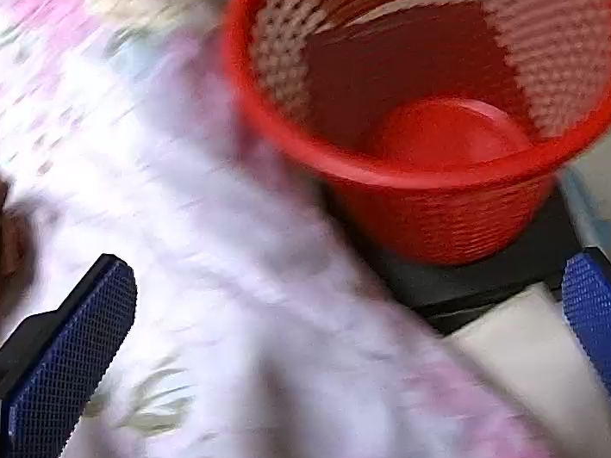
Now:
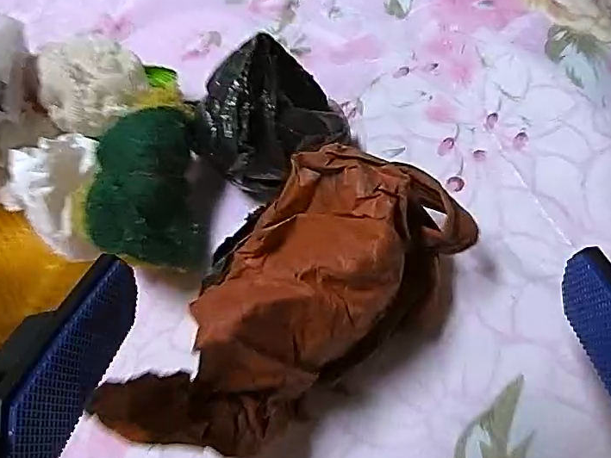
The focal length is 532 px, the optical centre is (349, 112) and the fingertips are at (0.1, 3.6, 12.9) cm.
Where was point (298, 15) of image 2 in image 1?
out of view
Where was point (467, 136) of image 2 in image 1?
[51, 132]
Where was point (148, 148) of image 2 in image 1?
out of view
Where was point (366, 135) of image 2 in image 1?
out of view
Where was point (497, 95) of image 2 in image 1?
[69, 95]
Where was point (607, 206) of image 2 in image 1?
[129, 151]
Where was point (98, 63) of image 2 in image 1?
out of view
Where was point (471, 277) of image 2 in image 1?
[43, 228]
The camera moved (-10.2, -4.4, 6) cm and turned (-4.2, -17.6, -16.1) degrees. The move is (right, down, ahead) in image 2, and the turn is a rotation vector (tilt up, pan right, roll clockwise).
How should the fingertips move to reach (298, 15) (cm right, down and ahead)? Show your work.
In image 1: out of view, so can't triangulate
Estimated depth ≈ 25.2 cm
Right of the camera = (x - centre x) · depth / focal length = (298 - 349) · 25.2 / 532 = -2.4 cm
Down from the camera = (y - centre y) · depth / focal length = (15 - 112) · 25.2 / 532 = -4.6 cm
Offset = (right, down, depth) - fingertips = (-2.4, -4.6, 25.2) - (0.1, 3.6, 12.9) = (-2.5, -8.2, 12.3) cm
Between the fingers? no
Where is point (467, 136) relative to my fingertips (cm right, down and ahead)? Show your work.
In image 1: (51, 132)
Lens distortion: too large to triangulate
Estimated depth ≈ 18.3 cm
Right of the camera = (x - centre x) · depth / focal length = (467 - 349) · 18.3 / 532 = 4.1 cm
Down from the camera = (y - centre y) · depth / focal length = (136 - 112) · 18.3 / 532 = 0.8 cm
Offset = (right, down, depth) - fingertips = (4.1, 0.8, 18.3) - (0.1, 3.6, 12.9) = (4.0, -2.8, 5.4) cm
Between the fingers? no
